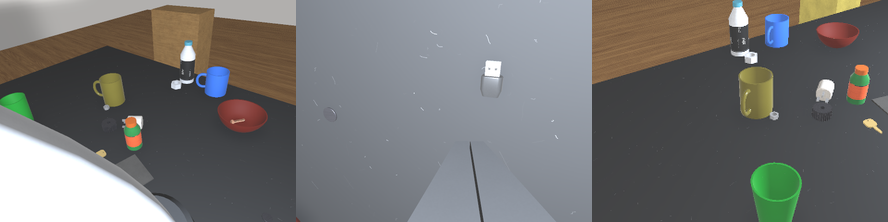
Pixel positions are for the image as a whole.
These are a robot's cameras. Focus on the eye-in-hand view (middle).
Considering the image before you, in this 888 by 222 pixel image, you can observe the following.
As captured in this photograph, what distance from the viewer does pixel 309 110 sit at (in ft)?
0.97

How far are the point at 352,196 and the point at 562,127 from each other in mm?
287

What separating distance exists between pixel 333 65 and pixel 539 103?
211 millimetres

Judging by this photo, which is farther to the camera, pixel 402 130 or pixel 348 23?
pixel 402 130

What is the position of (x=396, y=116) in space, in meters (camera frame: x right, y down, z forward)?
(-0.050, 0.006, 0.255)

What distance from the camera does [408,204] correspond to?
1.001 ft

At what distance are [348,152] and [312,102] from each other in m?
0.07

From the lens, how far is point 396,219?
0.33m

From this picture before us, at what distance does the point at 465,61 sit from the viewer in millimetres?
207

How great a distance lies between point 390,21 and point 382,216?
0.26 m

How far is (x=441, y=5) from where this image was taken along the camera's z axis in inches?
7.66

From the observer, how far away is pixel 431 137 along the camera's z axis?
9.89 inches

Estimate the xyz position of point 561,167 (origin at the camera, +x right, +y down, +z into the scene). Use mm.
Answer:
(107, 51, 217)

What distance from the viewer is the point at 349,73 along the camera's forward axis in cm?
25.3

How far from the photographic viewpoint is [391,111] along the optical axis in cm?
25.5

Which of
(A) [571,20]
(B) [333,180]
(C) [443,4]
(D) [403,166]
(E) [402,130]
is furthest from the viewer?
(B) [333,180]

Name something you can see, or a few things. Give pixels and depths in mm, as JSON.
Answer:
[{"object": "plug", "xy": [491, 80], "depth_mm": 196}]

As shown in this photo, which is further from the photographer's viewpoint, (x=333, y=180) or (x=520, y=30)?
(x=333, y=180)
